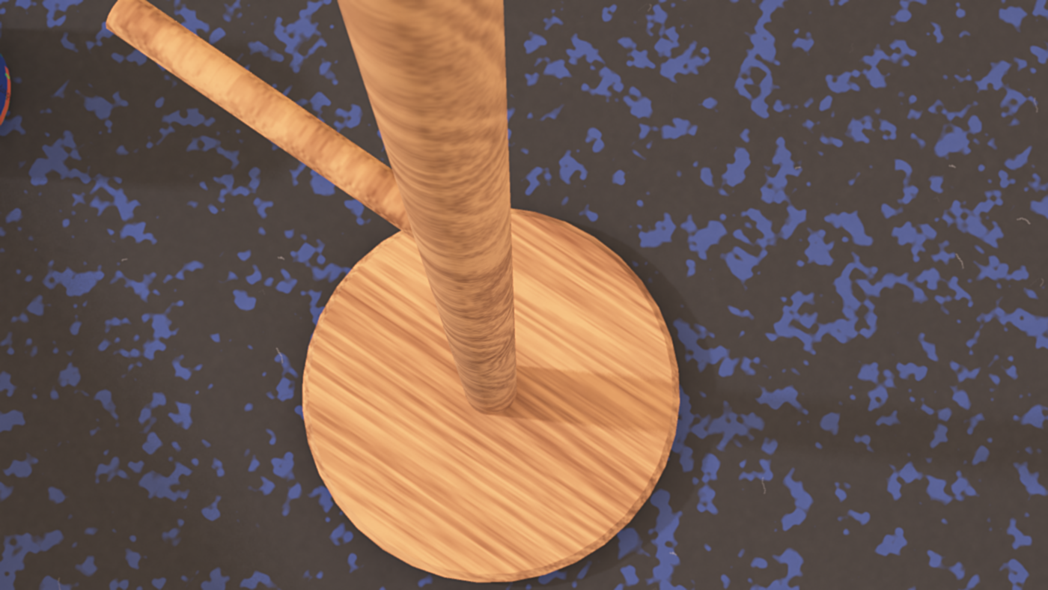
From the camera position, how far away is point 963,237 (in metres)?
0.575

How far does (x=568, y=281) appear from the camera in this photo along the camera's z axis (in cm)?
55.7

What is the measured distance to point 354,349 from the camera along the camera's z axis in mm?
552

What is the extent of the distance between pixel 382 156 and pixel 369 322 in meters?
0.073

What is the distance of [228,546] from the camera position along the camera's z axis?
0.551 metres

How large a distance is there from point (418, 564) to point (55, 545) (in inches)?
5.60

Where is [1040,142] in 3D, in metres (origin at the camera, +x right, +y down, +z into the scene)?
(0.211, -0.062, 0.583)

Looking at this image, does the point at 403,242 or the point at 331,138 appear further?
the point at 403,242

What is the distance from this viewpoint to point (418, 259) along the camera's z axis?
559mm

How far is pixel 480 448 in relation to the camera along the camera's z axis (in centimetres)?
54.4

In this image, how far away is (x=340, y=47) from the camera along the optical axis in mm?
590

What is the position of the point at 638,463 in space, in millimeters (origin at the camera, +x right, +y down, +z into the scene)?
(44, 64, 543)

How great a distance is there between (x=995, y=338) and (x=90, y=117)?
378 mm

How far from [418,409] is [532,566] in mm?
74

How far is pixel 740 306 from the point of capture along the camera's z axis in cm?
56.9

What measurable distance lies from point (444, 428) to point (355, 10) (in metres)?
0.393

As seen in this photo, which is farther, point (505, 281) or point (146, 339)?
point (146, 339)

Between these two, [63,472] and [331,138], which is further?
[63,472]

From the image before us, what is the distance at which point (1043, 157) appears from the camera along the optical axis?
1.907ft

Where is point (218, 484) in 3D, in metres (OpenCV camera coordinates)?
(-0.119, 0.074, 0.556)

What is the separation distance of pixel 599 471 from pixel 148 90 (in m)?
0.242
